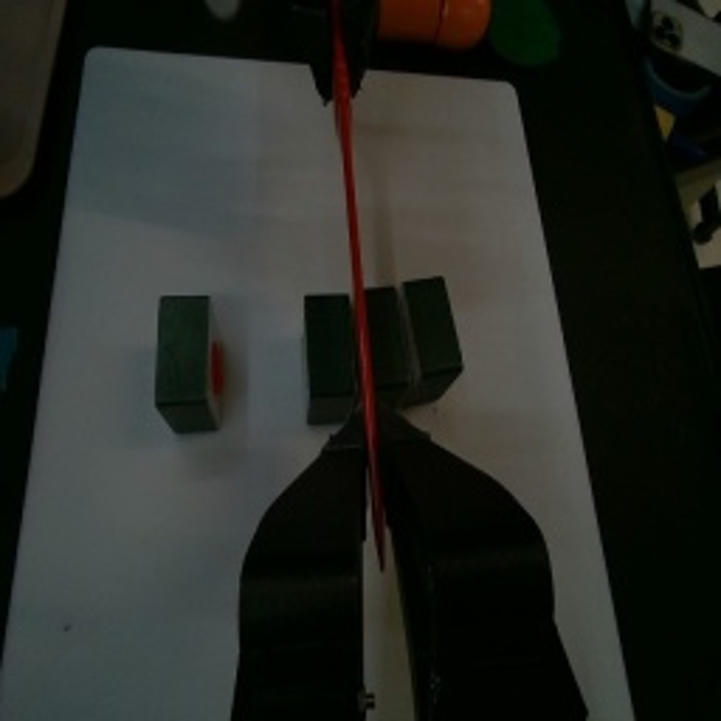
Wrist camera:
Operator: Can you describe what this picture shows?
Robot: In dim light, dark gripper jaws and a long, thin red object are seen above a white board with several dark green blocks standing on it, on a dark surface.
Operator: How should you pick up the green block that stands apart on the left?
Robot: Close your jaws gently on its two long upright sides and lift it straight up.
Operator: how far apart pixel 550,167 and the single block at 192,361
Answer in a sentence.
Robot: The real-world distance between pixel 550,167 and the single block at 192,361 is approximately 0.224 m.
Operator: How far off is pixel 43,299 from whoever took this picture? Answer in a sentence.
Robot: Relative to the camera, pixel 43,299 sits at a depth of 0.205 m.
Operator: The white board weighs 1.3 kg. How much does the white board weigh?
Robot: 1.3 kg
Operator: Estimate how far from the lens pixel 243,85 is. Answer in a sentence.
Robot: Pixel 243,85 sits 0.255 m from the camera.
